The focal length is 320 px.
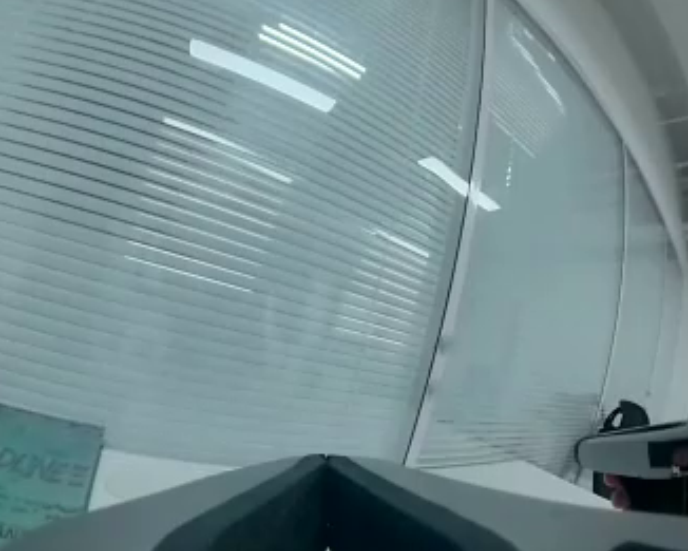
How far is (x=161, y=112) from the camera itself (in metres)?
0.416

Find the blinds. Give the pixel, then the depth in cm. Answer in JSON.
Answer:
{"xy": [199, 186], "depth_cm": 44.5}

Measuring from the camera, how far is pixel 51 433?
0.910ft

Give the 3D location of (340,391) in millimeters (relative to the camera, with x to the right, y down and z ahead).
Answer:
(-5, 209, 549)

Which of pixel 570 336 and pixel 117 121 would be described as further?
pixel 570 336

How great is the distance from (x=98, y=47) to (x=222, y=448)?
2.193ft

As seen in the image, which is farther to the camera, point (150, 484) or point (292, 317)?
point (292, 317)

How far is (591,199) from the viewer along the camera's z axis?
1057 mm

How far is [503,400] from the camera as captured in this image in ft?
2.519

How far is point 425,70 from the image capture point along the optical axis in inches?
26.15

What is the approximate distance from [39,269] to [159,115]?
0.282 metres

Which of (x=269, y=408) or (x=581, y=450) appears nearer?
(x=581, y=450)

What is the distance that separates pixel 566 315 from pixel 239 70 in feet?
3.661

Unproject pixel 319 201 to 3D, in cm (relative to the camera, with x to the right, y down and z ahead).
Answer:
(-4.1, -12.7, 54.0)

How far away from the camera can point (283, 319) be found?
0.503m

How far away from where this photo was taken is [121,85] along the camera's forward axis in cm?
38.4

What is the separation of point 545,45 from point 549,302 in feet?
3.171

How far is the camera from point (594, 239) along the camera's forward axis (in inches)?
41.51
